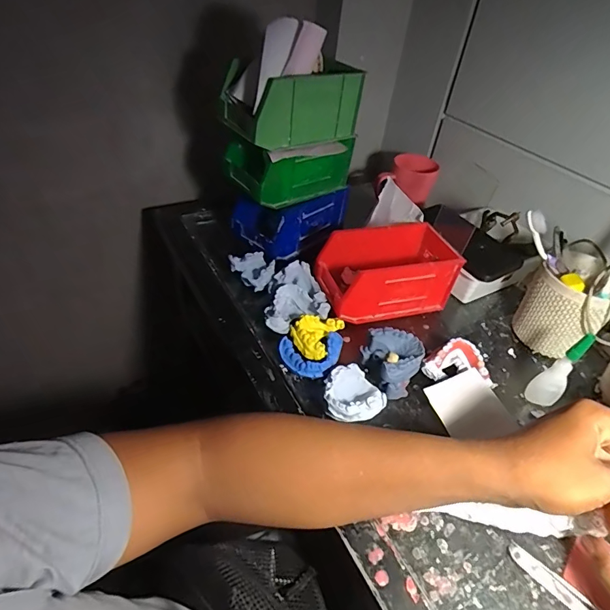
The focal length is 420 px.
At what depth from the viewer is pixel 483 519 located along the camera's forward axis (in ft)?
1.21

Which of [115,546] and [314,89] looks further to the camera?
[314,89]

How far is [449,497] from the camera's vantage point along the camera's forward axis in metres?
0.32

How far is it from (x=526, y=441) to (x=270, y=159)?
1.337ft

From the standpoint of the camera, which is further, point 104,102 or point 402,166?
point 402,166

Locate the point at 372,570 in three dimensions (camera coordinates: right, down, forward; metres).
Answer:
(0.056, 0.218, 0.342)

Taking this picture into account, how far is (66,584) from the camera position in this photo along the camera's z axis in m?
0.26

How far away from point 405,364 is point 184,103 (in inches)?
19.55

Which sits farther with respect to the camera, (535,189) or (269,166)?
(535,189)

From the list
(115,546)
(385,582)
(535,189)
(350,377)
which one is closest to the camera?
(115,546)

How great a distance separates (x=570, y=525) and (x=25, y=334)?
0.99 meters

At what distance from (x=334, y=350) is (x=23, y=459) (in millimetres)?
309

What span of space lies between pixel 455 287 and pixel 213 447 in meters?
0.39

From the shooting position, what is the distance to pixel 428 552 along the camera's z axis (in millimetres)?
354

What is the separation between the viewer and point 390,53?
76.0 cm

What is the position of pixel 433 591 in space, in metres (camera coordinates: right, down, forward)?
(0.103, 0.229, 0.333)

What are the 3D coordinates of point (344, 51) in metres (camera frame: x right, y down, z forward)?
(0.066, -0.424, 0.698)

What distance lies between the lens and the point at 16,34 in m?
0.43

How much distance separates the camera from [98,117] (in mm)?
615

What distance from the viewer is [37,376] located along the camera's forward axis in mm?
936

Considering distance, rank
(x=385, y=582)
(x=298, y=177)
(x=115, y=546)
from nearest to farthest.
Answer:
1. (x=115, y=546)
2. (x=385, y=582)
3. (x=298, y=177)

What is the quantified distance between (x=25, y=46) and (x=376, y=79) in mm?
565

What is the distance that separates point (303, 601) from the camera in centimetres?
37.5
